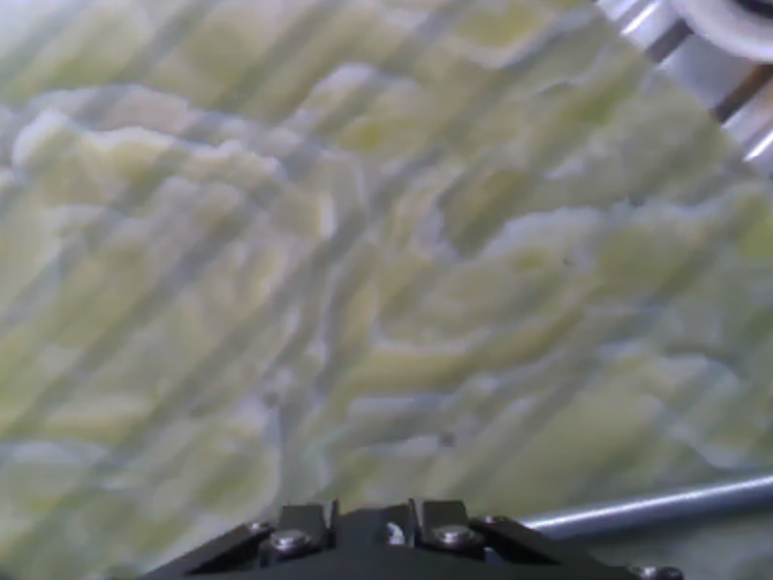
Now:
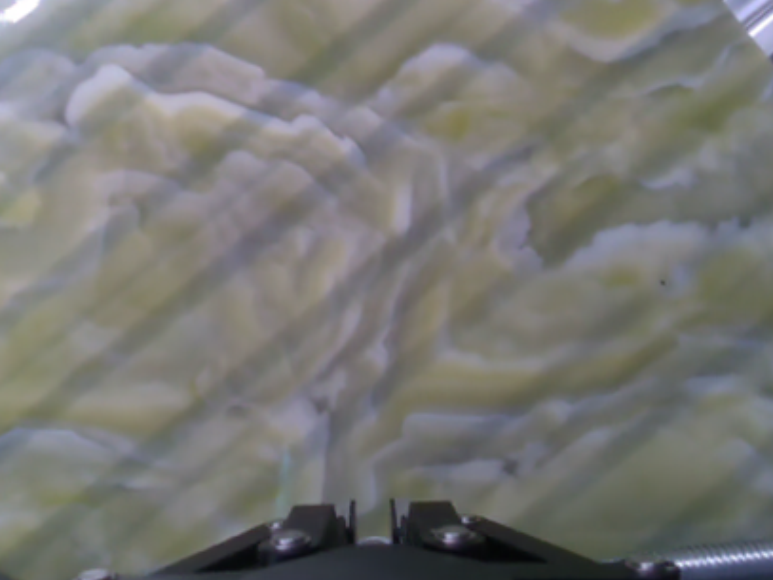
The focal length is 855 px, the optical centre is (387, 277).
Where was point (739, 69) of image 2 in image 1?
[617, 65]
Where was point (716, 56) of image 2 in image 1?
[595, 54]
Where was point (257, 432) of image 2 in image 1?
[217, 430]
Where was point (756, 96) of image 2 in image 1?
[635, 87]
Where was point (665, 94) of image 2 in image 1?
[557, 90]
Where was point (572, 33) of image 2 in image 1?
[467, 41]
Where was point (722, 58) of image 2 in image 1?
[601, 56]
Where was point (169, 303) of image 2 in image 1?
[125, 321]
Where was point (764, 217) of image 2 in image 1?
[654, 196]
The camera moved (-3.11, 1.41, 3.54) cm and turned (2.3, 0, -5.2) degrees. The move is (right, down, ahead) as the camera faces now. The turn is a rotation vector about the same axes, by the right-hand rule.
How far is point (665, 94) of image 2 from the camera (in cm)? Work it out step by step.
Match in image 1: (557, 90)
Lens distortion: small
Corrected for the turn = (557, 90) rotated by (-2.3, 0, 5.2) degrees = (570, 142)
Disparity in x = 570 - 665 = -95 px
Pixels from centre = 570 - 387 = 183 px
Depth = (focal length * move right - pixels from centre * move ahead) / disparity = (855 * (-3.11) - 183 * 3.54) / (-95) = (-2659.05 - 647.82) / (-95) = -3306.87 / (-95) = 34.8 cm
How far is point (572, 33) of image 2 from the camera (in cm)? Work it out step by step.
Match in image 1: (467, 41)
Lens distortion: small
Corrected for the turn = (467, 41) rotated by (-2.3, 0, 5.2) degrees = (486, 86)
Disparity in x = 486 - 572 = -86 px
Pixels from centre = 486 - 387 = 99 px
Depth = (focal length * move right - pixels from centre * move ahead) / disparity = (855 * (-3.11) - 99 * 3.54) / (-86) = (-2659.05 - 350.46) / (-86) = -3009.51 / (-86) = 35.0 cm
